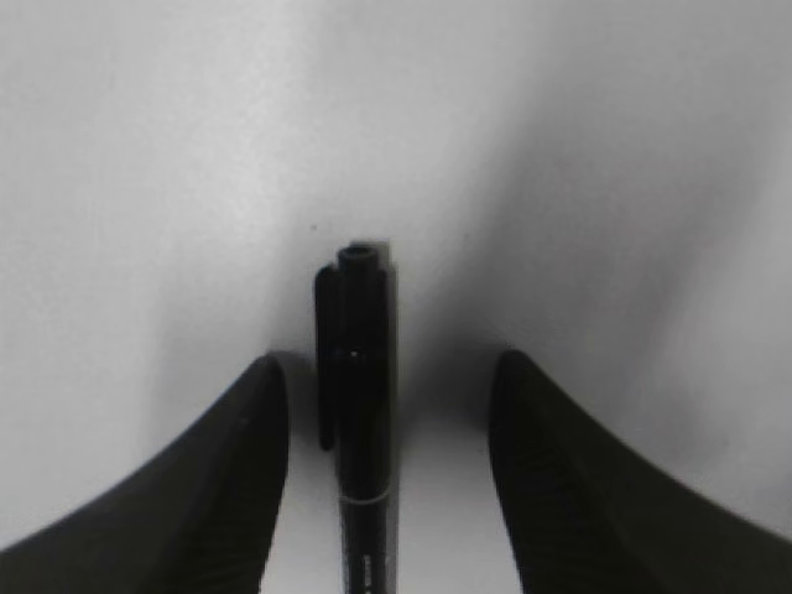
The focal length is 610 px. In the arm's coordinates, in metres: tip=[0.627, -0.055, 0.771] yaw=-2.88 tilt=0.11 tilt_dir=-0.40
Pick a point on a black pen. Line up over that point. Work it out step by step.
Black pen: at (350, 291)
Where the gripper would land: (392, 401)
Gap right in the picture ≈ -0.006 m
Gap up in the picture ≈ 0.028 m
Picture right, in the arm's axes = (cos(yaw), sin(yaw)) = (cos(-2.88), sin(-2.88)) = (-0.966, -0.259)
Picture up, in the arm's axes = (-sin(yaw), cos(yaw)) = (0.259, -0.966)
Move = gap right · picture right + gap up · picture up = -0.006 · (-0.966, -0.259) + 0.028 · (0.259, -0.966) = (0.013, -0.025) m
Goal = tip + move = (0.627, -0.055) + (0.013, -0.025) = (0.640, -0.080) m
Distance to move = √(0.013² + (-0.025)²) = 0.028 m
Lined up already (within 0.02 m)? 0.028 ≥ 0.02, so no
